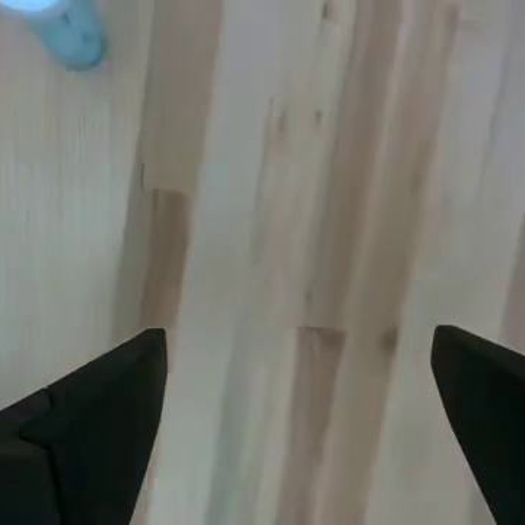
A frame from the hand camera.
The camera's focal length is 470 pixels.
For a narrow frame that holds only half the photo, left or right, which half should go in so the pale-blue bottle at (66, 22) is included?
left

For a person standing where the camera is and facing the same way, which hand, right or left, is farther from the pale-blue bottle at (66, 22)?
right

